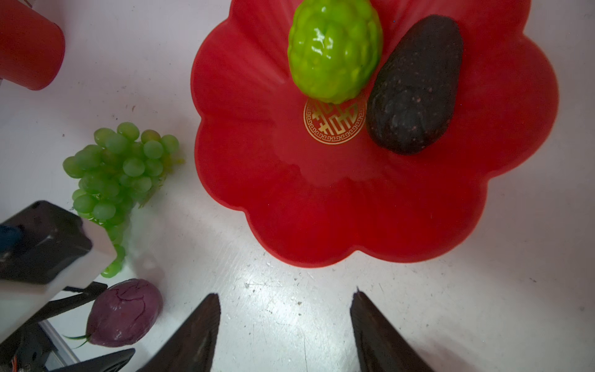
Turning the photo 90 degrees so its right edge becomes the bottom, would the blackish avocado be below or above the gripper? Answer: Below
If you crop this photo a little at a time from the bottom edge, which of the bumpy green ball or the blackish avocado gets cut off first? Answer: The blackish avocado
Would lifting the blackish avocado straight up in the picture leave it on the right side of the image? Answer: Yes
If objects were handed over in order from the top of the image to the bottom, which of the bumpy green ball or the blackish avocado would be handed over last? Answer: The blackish avocado
